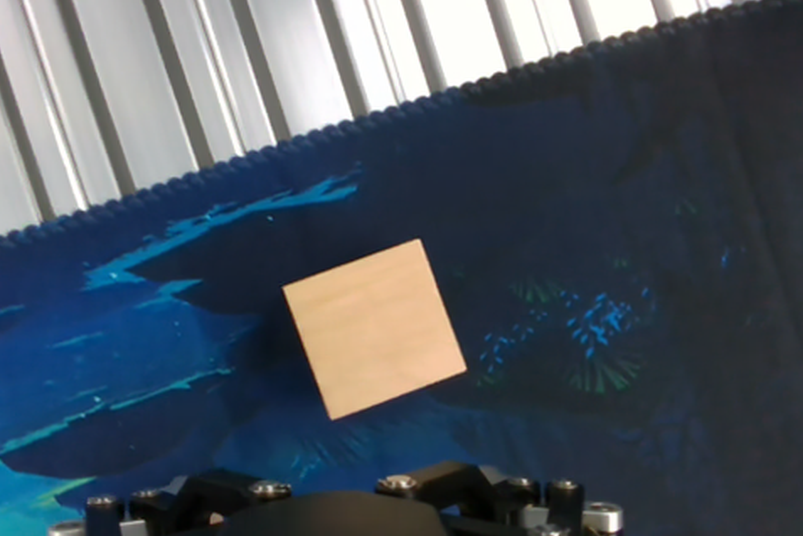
(1) The block — how wide is it in reality?
A: 4.1 cm
B: 2.9 cm
C: 6.0 cm
D: 8.6 cm
Solution: C
(2) Compute the depth of the block in camera coordinates.
A: 31.6 cm
B: 19.3 cm
Solution: A
